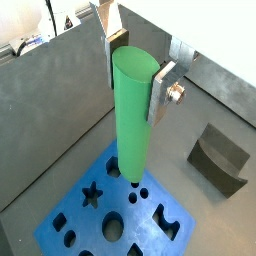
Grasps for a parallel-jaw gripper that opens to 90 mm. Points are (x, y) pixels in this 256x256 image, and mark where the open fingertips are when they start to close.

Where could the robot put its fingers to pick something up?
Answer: [[216, 189], [221, 164]]

